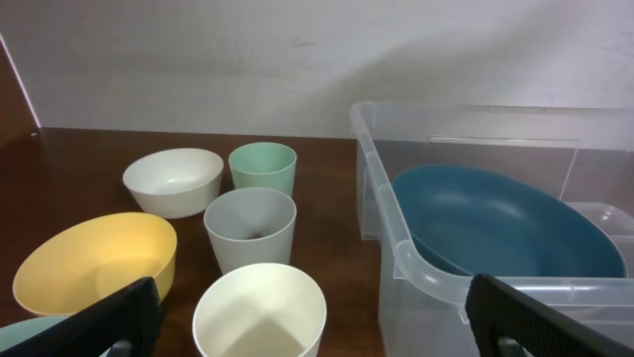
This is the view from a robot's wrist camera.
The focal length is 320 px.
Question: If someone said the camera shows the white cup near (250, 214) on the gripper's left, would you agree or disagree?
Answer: agree

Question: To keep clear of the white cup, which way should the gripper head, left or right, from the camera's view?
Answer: right

